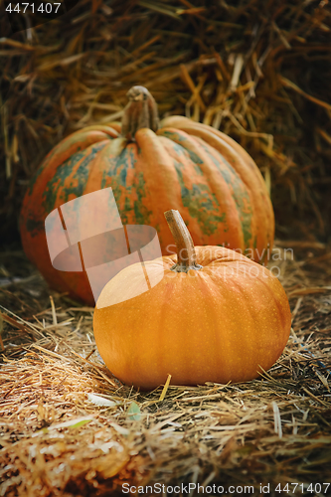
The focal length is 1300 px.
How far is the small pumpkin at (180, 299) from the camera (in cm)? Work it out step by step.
Endpoints: (93, 315), (291, 315)
Actual size ≈ 16.4 cm
Size in the image = 291 − 93 = 198 px
Depth = focal length × actual size ÷ size in the image = 1300 × 16.4 ÷ 198 = 107.7 cm
